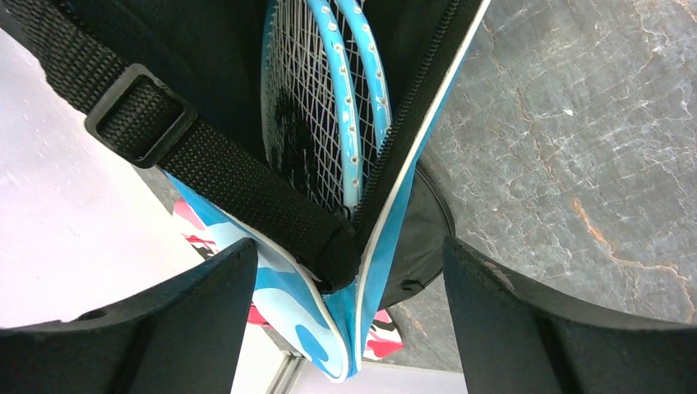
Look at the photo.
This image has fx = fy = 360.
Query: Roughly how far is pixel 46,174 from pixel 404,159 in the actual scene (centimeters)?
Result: About 52.5 cm.
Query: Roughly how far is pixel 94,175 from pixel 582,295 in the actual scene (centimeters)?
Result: About 62.5 cm.
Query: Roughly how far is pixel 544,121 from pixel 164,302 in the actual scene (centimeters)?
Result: About 28.0 cm.
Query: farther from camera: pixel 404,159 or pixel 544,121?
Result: Pixel 544,121.
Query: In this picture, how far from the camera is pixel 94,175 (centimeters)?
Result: About 49.6 cm.
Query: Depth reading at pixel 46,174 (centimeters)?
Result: About 45.2 cm.
